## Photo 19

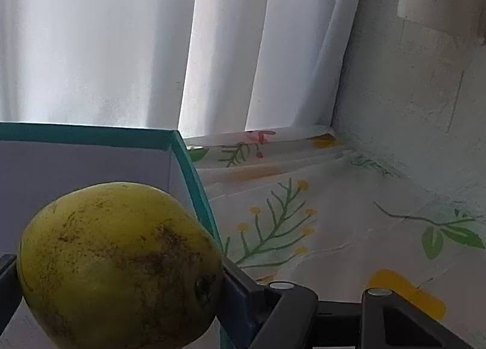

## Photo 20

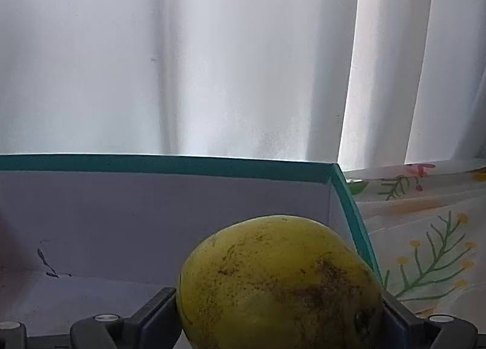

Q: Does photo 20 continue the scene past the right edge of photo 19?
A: no
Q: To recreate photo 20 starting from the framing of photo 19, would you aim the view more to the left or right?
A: left
